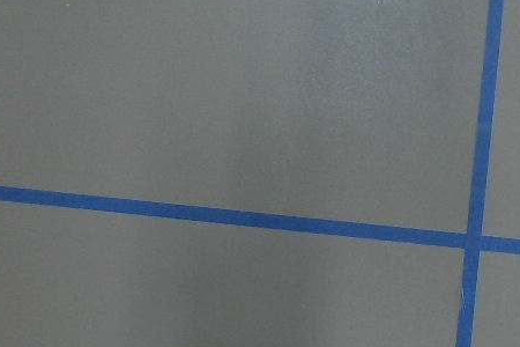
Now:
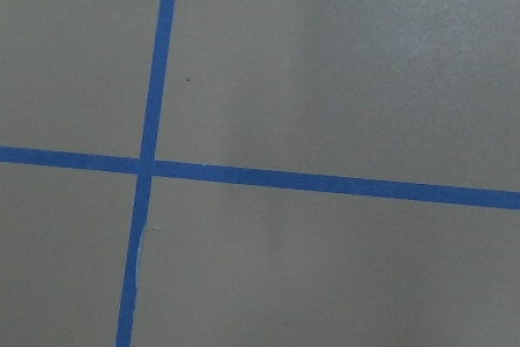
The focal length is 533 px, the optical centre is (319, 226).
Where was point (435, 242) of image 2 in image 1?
[142, 250]
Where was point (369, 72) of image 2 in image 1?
[89, 104]
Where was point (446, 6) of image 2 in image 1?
[154, 49]
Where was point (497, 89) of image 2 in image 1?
[194, 120]
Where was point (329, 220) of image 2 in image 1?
[53, 232]
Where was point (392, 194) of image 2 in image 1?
[107, 209]
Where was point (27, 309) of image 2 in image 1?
out of view
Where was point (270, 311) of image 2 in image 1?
[1, 313]
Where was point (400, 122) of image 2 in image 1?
[114, 147]
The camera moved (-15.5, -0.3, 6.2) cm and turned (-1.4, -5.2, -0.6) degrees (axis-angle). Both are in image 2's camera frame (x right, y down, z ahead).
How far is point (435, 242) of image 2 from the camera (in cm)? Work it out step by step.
Match in image 1: (142, 250)
Lens distortion: small
With the camera's turn undone = (142, 250) rotated by (1.4, 5.2, 0.6) degrees = (194, 235)
Parallax in x = 194 - 435 = -241 px
Pixels from centre = 194 - 319 = -125 px
Depth = (focal length * move right - pixels from centre * move ahead) / parallax = (533 * (-15.5) - (-125) * 6.2) / (-241) = (-8261.5 - (-775)) / (-241) = -7486.5 / (-241) = 31.1 cm
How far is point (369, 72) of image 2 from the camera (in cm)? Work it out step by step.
Match in image 1: (89, 104)
Lens distortion: small
With the camera's turn undone = (89, 104) rotated by (1.4, 5.2, 0.6) degrees = (145, 92)
Parallax in x = 145 - 369 = -224 px
Pixels from centre = 145 - 319 = -174 px
Depth = (focal length * move right - pixels from centre * move ahead) / parallax = (533 * (-15.5) - (-174) * 6.2) / (-224) = (-8261.5 - (-1078.8)) / (-224) = -7182.7 / (-224) = 32.1 cm
